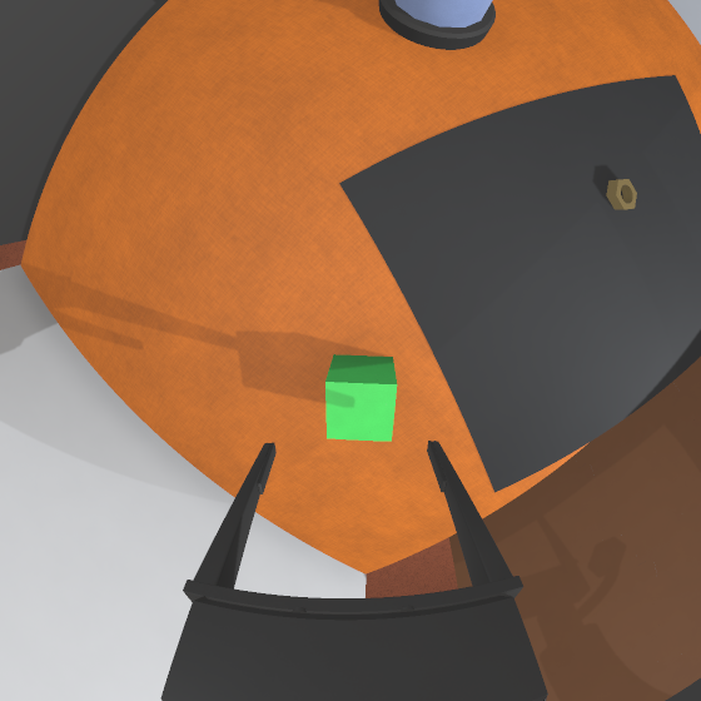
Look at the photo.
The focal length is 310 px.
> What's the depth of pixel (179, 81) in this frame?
16.2 centimeters.
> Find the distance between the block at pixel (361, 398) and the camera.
20.3 centimeters.
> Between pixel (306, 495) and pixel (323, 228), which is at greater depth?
Pixel (306, 495).
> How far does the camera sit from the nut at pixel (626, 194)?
16.5 centimeters.
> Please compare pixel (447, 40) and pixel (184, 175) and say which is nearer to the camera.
Pixel (447, 40).
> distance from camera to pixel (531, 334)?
22.5 centimeters.
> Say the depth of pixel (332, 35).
14.7 centimeters.
